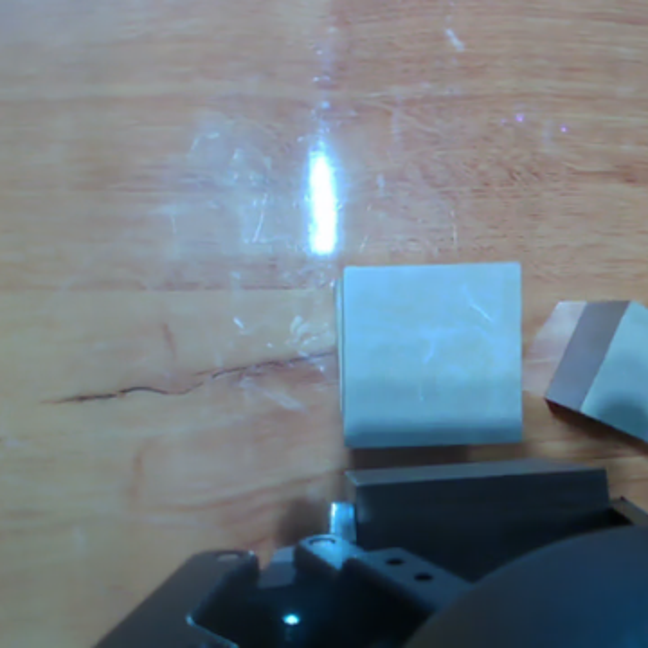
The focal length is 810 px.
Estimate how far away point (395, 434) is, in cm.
26.2
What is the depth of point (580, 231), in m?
0.439
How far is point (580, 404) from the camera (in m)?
0.383
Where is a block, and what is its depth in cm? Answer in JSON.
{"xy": [425, 315], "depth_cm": 26.0}
